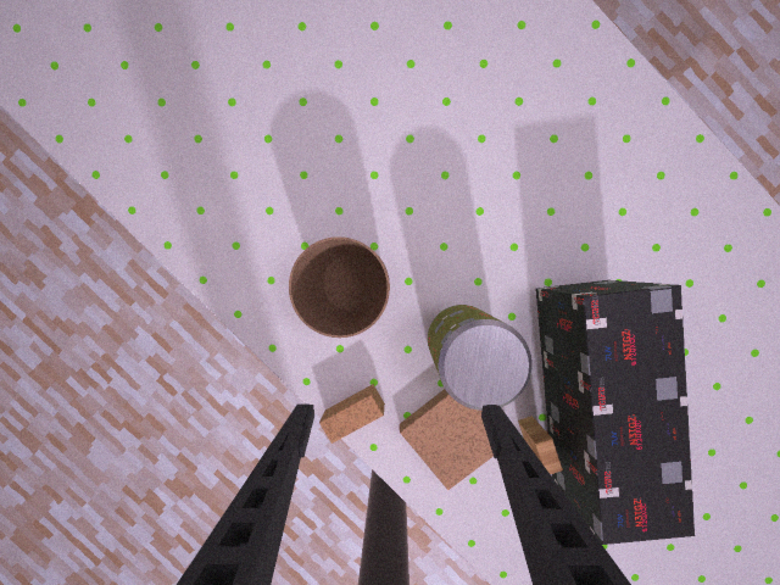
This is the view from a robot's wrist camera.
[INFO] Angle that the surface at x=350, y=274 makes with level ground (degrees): 0
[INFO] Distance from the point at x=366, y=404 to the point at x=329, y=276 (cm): 14
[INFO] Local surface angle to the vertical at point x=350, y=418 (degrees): 90
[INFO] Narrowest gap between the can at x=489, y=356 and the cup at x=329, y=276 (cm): 5
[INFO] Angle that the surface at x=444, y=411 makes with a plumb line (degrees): 90
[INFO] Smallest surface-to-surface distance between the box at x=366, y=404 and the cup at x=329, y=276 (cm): 7
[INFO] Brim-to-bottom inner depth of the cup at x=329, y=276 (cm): 9
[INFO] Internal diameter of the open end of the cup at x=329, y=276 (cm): 8
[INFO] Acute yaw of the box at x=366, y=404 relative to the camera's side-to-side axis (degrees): 29
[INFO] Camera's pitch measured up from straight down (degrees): 5
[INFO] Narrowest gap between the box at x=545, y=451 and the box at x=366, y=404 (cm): 15
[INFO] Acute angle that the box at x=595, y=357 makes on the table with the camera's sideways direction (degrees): 83
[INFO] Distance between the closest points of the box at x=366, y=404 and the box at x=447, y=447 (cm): 3
